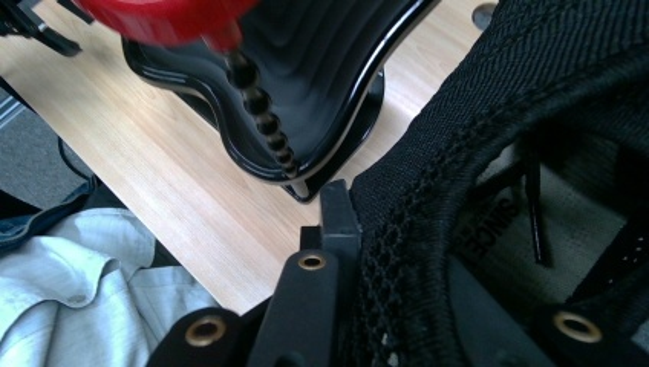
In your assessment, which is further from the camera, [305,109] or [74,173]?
[74,173]

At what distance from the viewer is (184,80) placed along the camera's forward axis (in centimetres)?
33.9

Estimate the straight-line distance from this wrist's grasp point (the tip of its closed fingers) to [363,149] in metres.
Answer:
0.317

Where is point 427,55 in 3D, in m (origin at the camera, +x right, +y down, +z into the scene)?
(0.141, -0.173, 0.449)

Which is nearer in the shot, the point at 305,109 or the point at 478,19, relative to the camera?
the point at 305,109

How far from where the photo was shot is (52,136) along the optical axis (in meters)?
1.176

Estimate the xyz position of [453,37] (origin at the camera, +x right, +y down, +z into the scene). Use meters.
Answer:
(0.178, -0.200, 0.453)

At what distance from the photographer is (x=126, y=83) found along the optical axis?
1.551 ft

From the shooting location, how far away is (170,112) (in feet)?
1.495

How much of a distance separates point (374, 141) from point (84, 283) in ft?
1.283

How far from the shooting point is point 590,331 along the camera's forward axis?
52 millimetres

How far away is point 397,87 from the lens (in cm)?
44.1

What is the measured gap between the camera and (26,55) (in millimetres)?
497

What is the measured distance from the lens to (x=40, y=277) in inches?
15.59

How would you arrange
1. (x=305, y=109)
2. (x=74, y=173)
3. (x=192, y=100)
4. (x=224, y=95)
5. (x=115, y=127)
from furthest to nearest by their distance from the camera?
(x=74, y=173) > (x=115, y=127) > (x=192, y=100) > (x=224, y=95) > (x=305, y=109)

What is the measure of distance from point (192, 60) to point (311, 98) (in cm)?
14.6

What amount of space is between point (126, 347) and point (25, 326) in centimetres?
9.7

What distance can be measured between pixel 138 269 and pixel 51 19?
16.40 inches

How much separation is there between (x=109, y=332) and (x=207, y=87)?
29.5cm

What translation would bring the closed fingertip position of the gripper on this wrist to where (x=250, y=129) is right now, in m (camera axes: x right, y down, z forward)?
(-0.081, -0.060, 0.214)

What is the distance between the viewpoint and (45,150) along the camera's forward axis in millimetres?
1161

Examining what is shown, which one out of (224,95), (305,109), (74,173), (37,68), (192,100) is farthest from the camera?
(74,173)

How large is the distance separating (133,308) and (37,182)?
1.070 metres

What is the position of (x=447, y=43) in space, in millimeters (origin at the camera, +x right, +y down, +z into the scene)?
(169, -191, 451)

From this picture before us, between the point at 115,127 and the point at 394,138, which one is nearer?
the point at 394,138

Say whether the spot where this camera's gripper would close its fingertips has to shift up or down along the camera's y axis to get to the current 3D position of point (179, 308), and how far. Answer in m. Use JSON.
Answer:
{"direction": "down", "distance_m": 0.156}

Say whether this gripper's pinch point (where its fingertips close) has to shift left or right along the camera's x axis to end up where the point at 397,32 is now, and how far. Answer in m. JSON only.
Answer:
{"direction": "right", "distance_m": 0.045}
